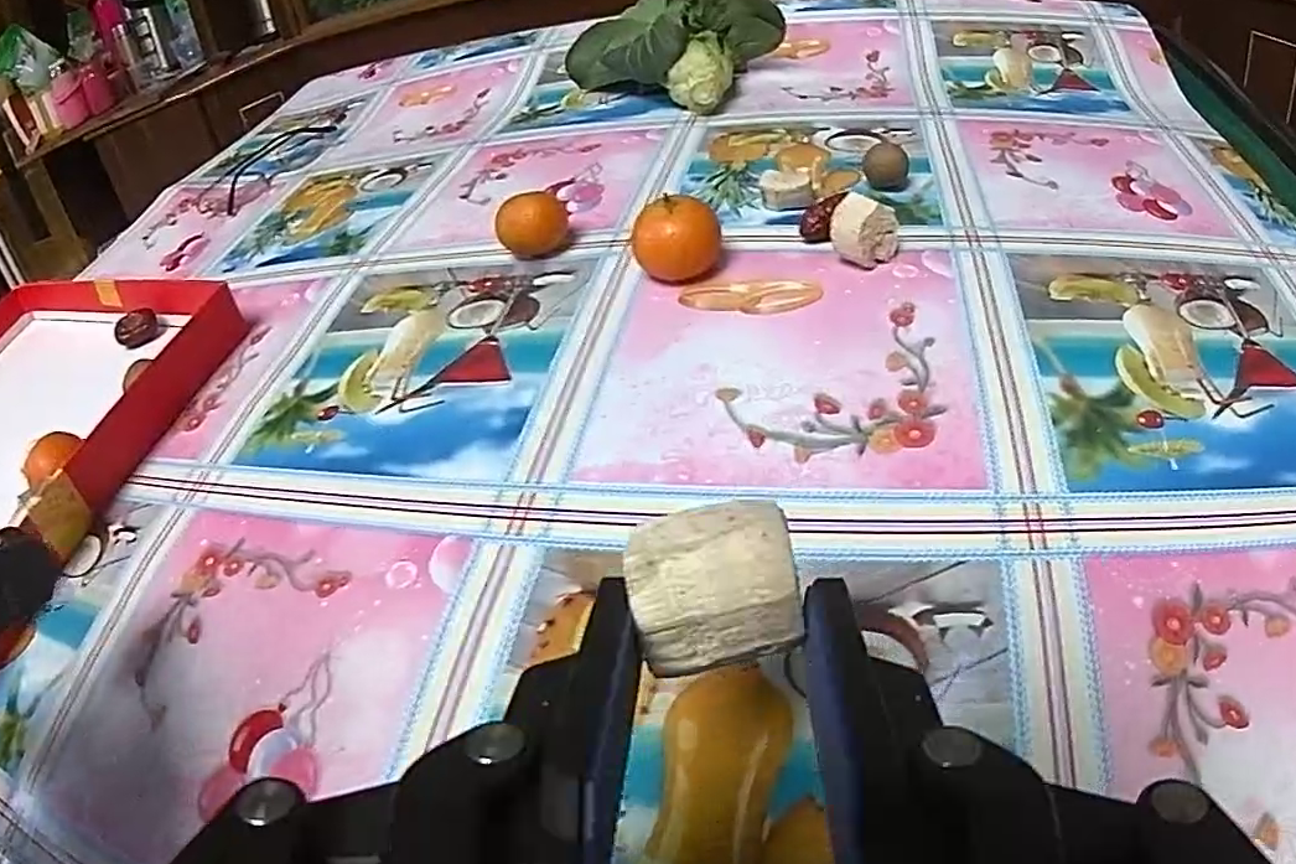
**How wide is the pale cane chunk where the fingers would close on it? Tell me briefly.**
About 26mm across.

